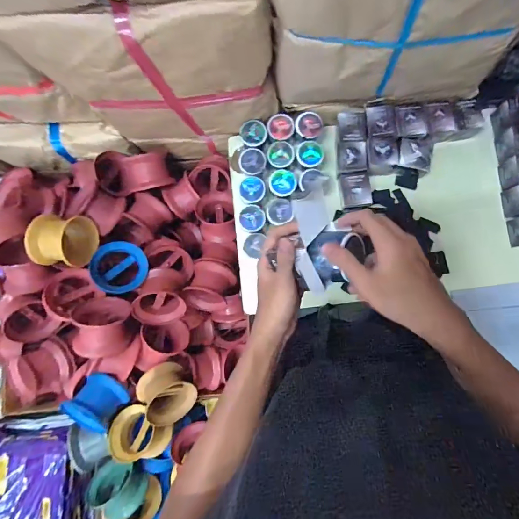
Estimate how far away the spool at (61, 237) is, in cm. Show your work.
Edges: (23, 240), (99, 240)
True size ≈ 16.5 cm
Apparent size = 99 − 23 = 76 px
Focal length ≈ 330 px
Depth = focal length × true size / apparent size = 330 × 16.5 / 76 = 71.6 cm
